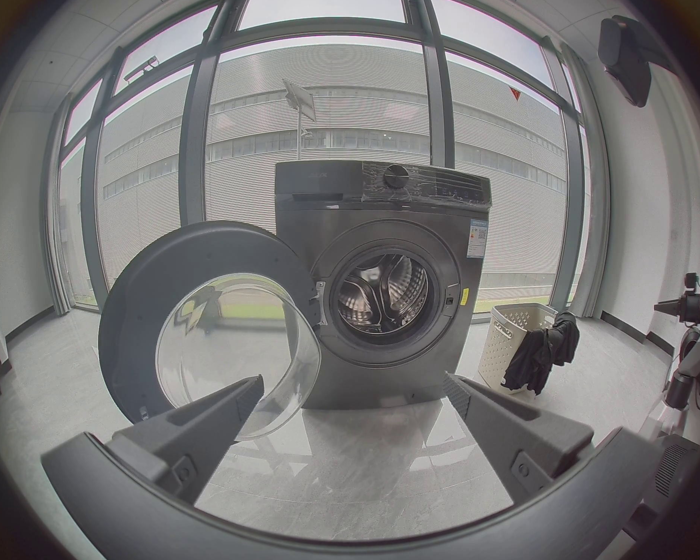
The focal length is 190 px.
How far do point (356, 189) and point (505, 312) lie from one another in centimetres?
88.9

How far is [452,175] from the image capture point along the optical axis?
1.427ft

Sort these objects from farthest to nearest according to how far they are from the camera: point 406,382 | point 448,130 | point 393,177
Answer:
point 448,130
point 406,382
point 393,177

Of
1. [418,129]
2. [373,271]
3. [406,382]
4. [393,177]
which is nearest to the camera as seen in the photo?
[393,177]

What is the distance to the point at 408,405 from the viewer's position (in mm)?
678

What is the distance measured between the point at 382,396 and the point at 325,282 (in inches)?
18.96

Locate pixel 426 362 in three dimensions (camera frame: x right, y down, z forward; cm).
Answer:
(26.0, 28.1, 60.5)

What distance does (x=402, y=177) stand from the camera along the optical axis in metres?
0.425

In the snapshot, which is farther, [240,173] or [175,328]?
[240,173]

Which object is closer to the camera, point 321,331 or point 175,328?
point 175,328

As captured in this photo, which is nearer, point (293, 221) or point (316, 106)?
point (293, 221)

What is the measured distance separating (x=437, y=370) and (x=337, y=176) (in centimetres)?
69.1

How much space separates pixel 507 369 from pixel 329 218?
826 millimetres

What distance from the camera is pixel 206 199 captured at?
100.3 centimetres

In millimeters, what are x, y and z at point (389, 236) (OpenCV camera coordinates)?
(100, -108, 476)

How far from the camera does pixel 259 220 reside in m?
1.071

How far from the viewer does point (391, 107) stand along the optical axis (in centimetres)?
90.1

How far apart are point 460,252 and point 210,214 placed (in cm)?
135.5

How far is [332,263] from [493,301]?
146.2cm

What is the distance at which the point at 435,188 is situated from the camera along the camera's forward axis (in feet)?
1.434

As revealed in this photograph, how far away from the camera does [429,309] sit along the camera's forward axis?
55.9cm

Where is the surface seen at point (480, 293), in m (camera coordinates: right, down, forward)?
(0.974, 0.100, 1.292)

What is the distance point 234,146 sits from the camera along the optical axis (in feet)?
3.026
